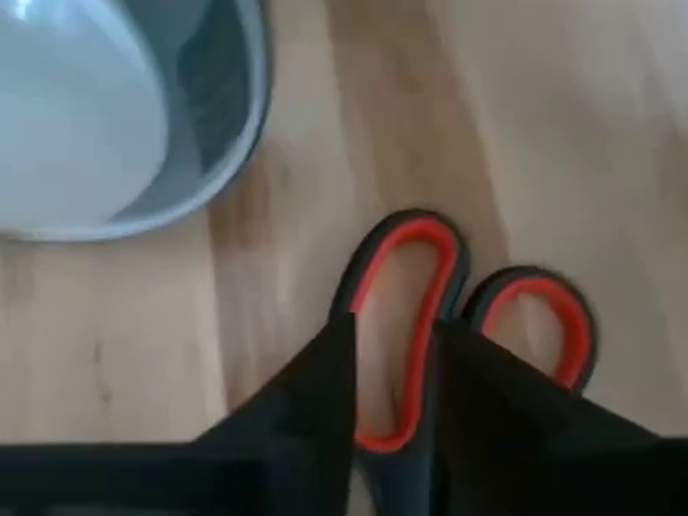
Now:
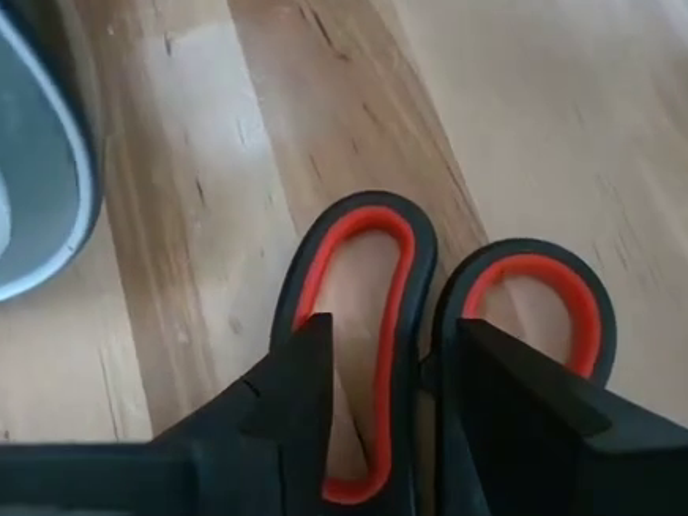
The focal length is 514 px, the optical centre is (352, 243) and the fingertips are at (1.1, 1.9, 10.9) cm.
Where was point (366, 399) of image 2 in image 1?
[399, 372]
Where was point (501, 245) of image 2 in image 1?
[520, 269]
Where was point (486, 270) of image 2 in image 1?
[506, 287]
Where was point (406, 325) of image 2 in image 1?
[439, 319]
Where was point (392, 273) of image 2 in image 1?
[431, 277]
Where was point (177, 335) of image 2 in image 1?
[251, 292]
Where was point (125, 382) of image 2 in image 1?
[203, 326]
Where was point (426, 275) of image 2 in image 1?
[459, 283]
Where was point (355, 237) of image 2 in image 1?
[406, 243]
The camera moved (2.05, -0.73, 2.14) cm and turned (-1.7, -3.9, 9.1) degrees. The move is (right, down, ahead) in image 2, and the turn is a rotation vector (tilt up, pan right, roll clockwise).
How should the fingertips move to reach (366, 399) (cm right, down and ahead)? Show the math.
In image 1: (399, 372)
Lens distortion: small
With the camera's turn undone = (399, 372) rotated by (1.7, 3.9, -9.1) degrees = (453, 345)
Shift in x = 453 - 366 = 87 px
Pixels from centre = 453 - 352 = 101 px
Depth = (focal length * move right - pixels from centre * move ahead) / shift = (514 * 2.05 - 101 * 2.14) / 87 = (1053.7 - 216.14) / 87 = 837.56 / 87 = 9.6 cm
Right of the camera = (x - centre x) * depth / focal length = (366 - 352) * 9.6 / 514 = 0.3 cm
Down from the camera = (y - centre y) * depth / focal length = (399 - 243) * 9.6 / 514 = 2.9 cm
Offset = (right, down, depth) - fingertips = (0.3, 2.9, 9.6) - (1.1, 1.9, 10.9) = (-0.8, 1.0, -1.3) cm
Would the fingertips close on that exact spot? yes
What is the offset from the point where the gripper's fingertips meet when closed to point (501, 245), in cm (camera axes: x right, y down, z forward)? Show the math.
In image 1: (520, 269)
Lens distortion: small
With the camera's turn undone = (520, 269) rotated by (1.7, 3.9, -9.1) degrees = (560, 224)
Shift in x = 560 - 501 = 59 px
Pixels from centre = 560 - 352 = 208 px
Depth = (focal length * move right - pixels from centre * move ahead) / shift = (514 * 2.05 - 208 * 2.14) / 59 = (1053.7 - 445.12) / 59 = 608.58 / 59 = 10.3 cm
Right of the camera = (x - centre x) * depth / focal length = (501 - 352) * 10.3 / 514 = 3.0 cm
Down from the camera = (y - centre y) * depth / focal length = (245 - 243) * 10.3 / 514 = 0.0 cm
Offset = (right, down, depth) - fingertips = (3.0, 0.0, 10.3) - (1.1, 1.9, 10.9) = (1.9, -1.9, -0.6) cm
Would the fingertips close on that exact spot? no
